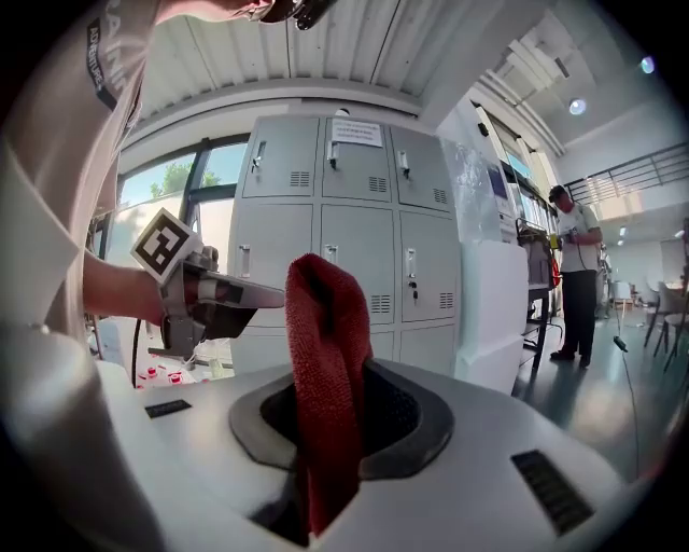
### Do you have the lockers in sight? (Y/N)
Y.

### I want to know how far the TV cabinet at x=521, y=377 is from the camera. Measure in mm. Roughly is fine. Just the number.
Not in view.

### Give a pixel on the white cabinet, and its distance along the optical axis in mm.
x=495, y=302, 577 millimeters

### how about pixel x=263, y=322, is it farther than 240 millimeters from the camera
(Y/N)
Y.

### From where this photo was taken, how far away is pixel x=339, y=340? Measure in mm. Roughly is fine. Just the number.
94

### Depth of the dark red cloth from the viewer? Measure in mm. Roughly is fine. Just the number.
82

